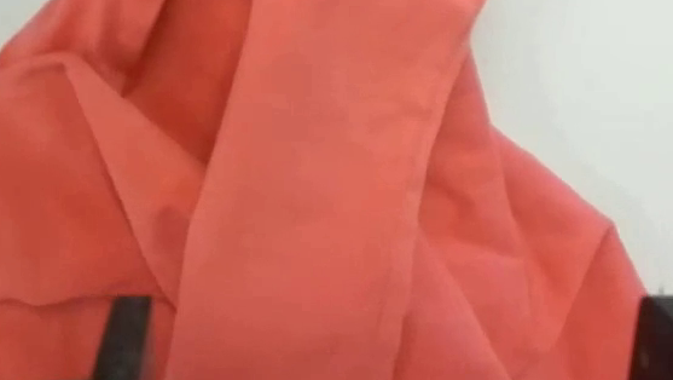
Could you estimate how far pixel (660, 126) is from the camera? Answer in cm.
Estimated at 32.8 centimeters.
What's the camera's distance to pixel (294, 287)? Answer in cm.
Close to 25.9 centimeters.
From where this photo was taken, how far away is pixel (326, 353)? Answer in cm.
It's about 26.0 centimeters away.
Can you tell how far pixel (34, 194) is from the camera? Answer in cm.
Maybe 26.8 centimeters.
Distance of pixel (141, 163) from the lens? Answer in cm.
Somewhere near 25.8 centimeters.
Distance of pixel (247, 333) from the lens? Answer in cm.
Depth: 25.9 centimeters.
